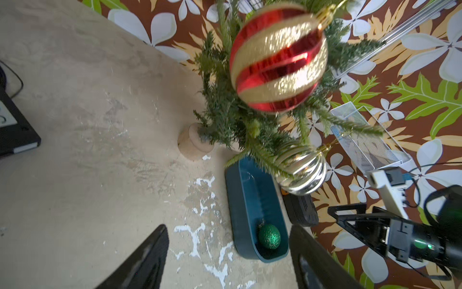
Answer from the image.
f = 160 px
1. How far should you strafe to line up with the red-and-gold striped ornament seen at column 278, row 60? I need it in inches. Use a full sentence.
Seen from the wrist camera, the red-and-gold striped ornament seen at column 278, row 60 is offset from the fingertips by 1.3 in right.
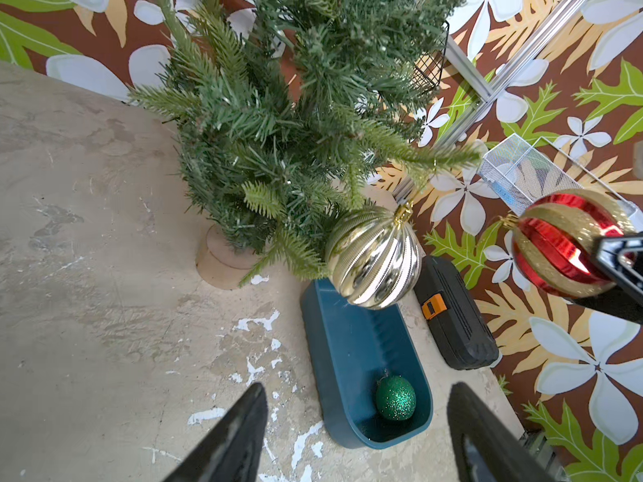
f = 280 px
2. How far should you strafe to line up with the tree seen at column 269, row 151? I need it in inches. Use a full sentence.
Seen from the wrist camera, the tree seen at column 269, row 151 is offset from the fingertips by 2.7 in left.
